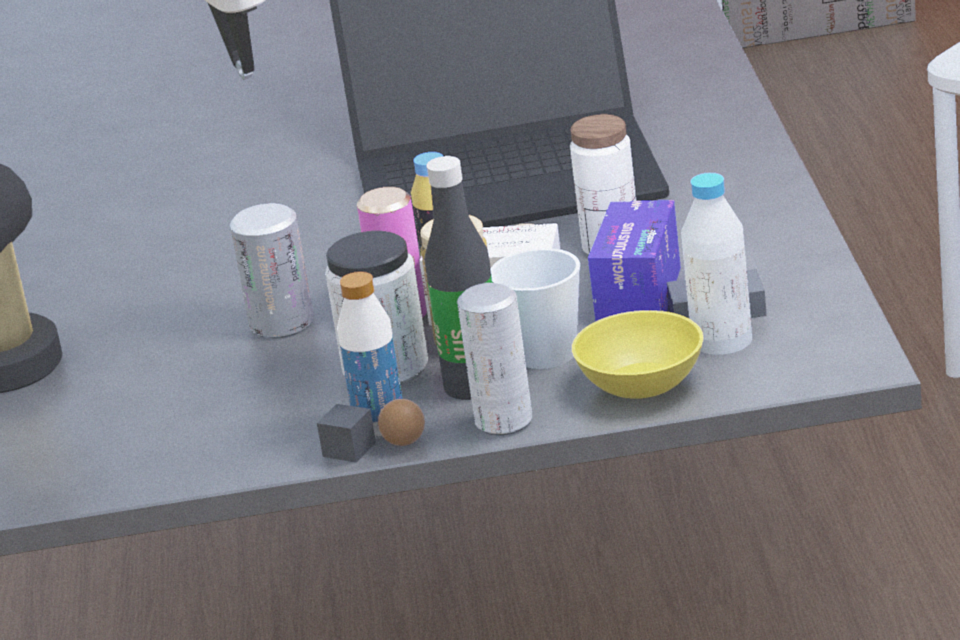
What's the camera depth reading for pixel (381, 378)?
2.34 metres
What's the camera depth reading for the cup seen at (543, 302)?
2.40 metres
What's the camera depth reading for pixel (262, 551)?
3.37 metres
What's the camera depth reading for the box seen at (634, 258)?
2.46 metres
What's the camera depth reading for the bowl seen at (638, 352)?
2.42 metres
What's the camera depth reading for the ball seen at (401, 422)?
2.32 metres
